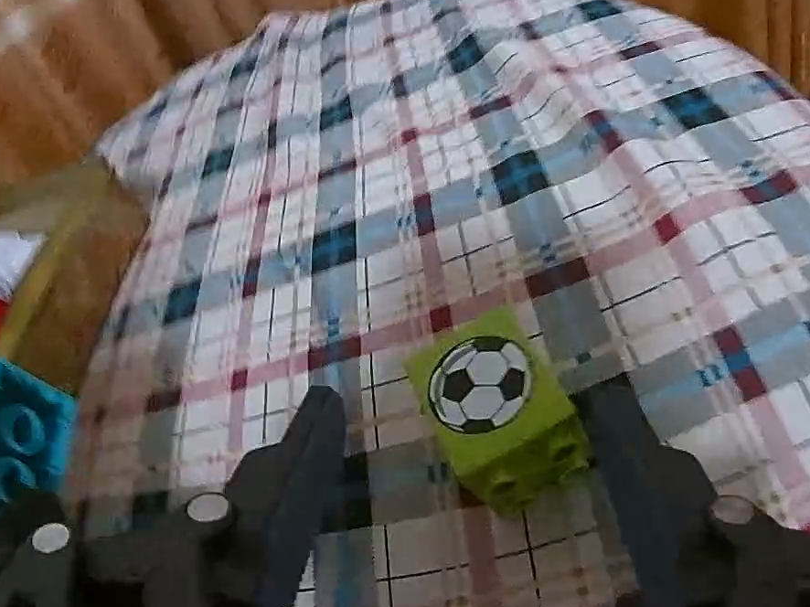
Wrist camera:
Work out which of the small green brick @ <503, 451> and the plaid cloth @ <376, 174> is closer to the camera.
small green brick

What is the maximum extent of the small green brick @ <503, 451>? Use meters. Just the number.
0.05

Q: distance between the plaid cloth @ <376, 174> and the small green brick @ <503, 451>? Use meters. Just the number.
0.17

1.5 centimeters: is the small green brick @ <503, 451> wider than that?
Yes.

